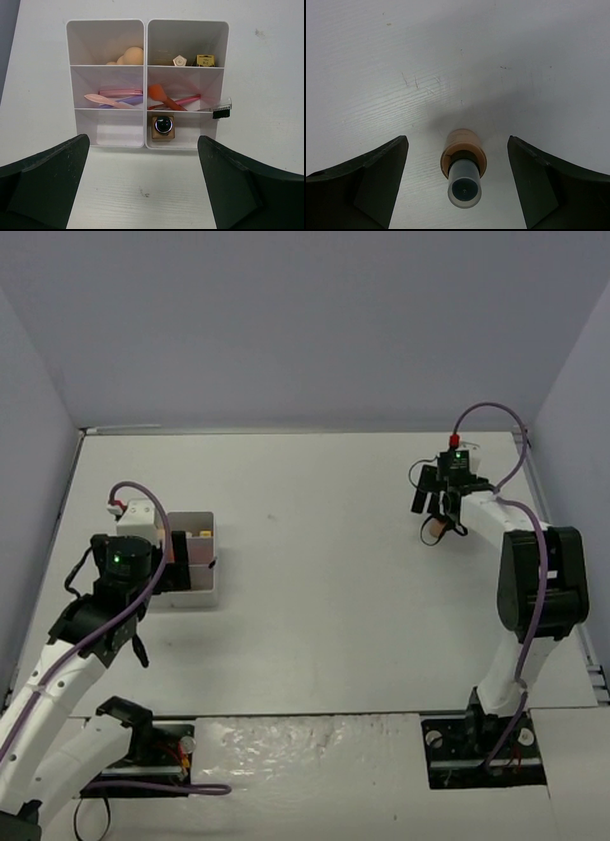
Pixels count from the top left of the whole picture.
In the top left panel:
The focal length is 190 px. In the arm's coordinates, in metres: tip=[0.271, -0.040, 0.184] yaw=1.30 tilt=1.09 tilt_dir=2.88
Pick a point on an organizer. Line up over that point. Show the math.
Organizer: pixel (144, 62)
Spot straight below the gripper: (148, 145)
Offset right in the image ~ -0.002 m
Offset up in the image ~ 0.095 m
Image right, in the arm's axes = (cos(yaw), sin(yaw)) = (cos(1.30), sin(1.30)) = (0.267, 0.964)
Image up, in the arm's axes = (-sin(yaw), cos(yaw)) = (-0.964, 0.267)
Move = offset right * image right + offset up * image up = -0.002 * (0.267, 0.964) + 0.095 * (-0.964, 0.267) = (-0.092, 0.023) m
New position = tip + move = (0.271, -0.040) + (-0.092, 0.023) = (0.179, -0.017) m
Length of the move = sqrt((-0.092)**2 + 0.023**2) = 0.095 m
Lined up before moving (within 0.02 m)? 0.095 >= 0.02, so no
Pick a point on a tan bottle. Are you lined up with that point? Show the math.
Tan bottle: pixel (163, 128)
Spot straight below the gripper: (148, 145)
Offset right in the image ~ 0.020 m
Offset up in the image ~ 0.021 m
Image right, in the arm's axes = (cos(yaw), sin(yaw)) = (cos(1.30), sin(1.30)) = (0.267, 0.964)
Image up, in the arm's axes = (-sin(yaw), cos(yaw)) = (-0.964, 0.267)
Move = offset right * image right + offset up * image up = 0.020 * (0.267, 0.964) + 0.021 * (-0.964, 0.267) = (-0.015, 0.025) m
New position = tip + move = (0.271, -0.040) + (-0.015, 0.025) = (0.256, -0.015) m
Length of the move = sqrt((-0.015)**2 + 0.025**2) = 0.029 m
Lined up (within 0.02 m)? 0.029 >= 0.02, so no
